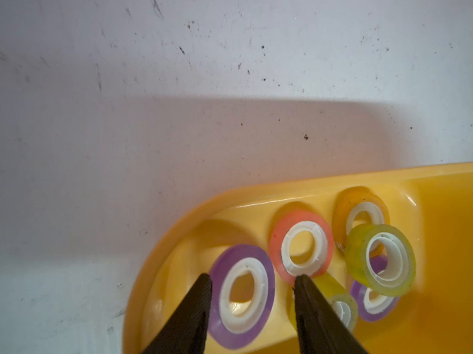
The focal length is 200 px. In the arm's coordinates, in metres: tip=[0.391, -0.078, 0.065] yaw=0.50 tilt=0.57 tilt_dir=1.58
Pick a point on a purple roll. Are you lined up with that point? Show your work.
Purple roll: pixel (232, 329)
Going straight down, the gripper lands at: (236, 259)
Offset right in the image ≈ -0.002 m
Offset up in the image ≈ -0.042 m
Image right, in the arm's axes = (cos(yaw), sin(yaw)) = (cos(0.50), sin(0.50)) = (0.878, 0.479)
Image up, in the arm's axes = (-sin(yaw), cos(yaw)) = (-0.479, 0.878)
Move = offset right × image right + offset up × image up = -0.002 × (0.878, 0.479) + (-0.042) × (-0.479, 0.878) = (0.018, -0.038) m
New position = tip + move = (0.391, -0.078) + (0.018, -0.038) = (0.409, -0.116) m
Distance to move = √(0.018² + (-0.038)²) = 0.042 m
Lined up (within 0.02 m)? 0.042 ≥ 0.02, so no
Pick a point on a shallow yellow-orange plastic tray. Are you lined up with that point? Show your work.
Shallow yellow-orange plastic tray: pixel (455, 207)
Going straight down, the gripper lands at: (236, 259)
Offset right in the image ≈ 0.181 m
Offset up in the image ≈ 0.027 m
Image right, in the arm's axes = (cos(yaw), sin(yaw)) = (cos(0.50), sin(0.50)) = (0.878, 0.479)
Image up, in the arm's axes = (-sin(yaw), cos(yaw)) = (-0.479, 0.878)
Move = offset right × image right + offset up × image up = 0.181 × (0.878, 0.479) + 0.027 × (-0.479, 0.878) = (0.146, 0.110) m
New position = tip + move = (0.391, -0.078) + (0.146, 0.110) = (0.537, 0.032) m
Distance to move = √(0.146² + 0.110²) = 0.183 m
Lined up (within 0.02 m)? 0.183 ≥ 0.02, so no
